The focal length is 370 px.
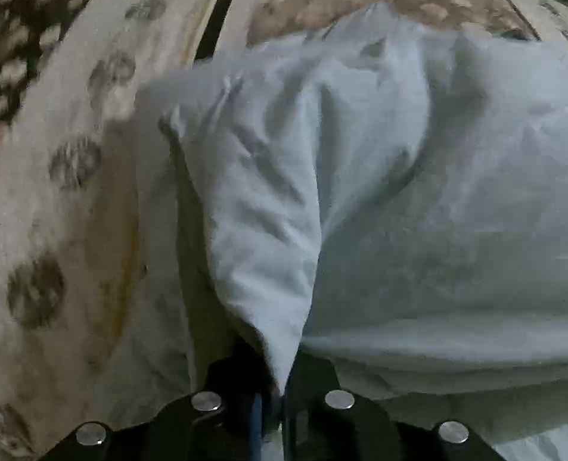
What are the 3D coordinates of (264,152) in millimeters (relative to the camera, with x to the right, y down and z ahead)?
(-5, -23, 105)

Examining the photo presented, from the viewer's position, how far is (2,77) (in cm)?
27.6

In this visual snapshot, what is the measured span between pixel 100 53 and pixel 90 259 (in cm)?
21.2

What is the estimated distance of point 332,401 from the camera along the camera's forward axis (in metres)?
0.07

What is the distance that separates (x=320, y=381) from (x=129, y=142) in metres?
0.23

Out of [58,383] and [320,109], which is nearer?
[320,109]

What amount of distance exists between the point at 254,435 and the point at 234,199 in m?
0.06

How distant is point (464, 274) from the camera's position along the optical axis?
0.11 m

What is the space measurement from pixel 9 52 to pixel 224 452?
1.486 feet

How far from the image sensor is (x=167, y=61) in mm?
285

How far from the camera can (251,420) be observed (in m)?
0.07

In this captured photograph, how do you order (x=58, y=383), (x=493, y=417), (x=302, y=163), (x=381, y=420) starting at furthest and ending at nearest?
(x=58, y=383)
(x=493, y=417)
(x=302, y=163)
(x=381, y=420)

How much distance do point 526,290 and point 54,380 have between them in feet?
0.78

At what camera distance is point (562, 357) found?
100 millimetres

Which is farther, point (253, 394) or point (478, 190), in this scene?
point (478, 190)

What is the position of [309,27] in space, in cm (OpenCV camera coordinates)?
(2.7, -19.7, 31.6)

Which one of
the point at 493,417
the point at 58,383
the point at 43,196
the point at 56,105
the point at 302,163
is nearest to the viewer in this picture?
the point at 302,163

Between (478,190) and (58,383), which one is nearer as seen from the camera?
(478,190)

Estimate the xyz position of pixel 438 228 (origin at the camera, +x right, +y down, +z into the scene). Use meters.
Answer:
(0.051, -0.001, 0.113)

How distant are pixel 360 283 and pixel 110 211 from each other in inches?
6.92

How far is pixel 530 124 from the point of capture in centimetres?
14.0

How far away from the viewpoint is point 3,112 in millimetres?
255

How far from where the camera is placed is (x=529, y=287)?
0.11 m
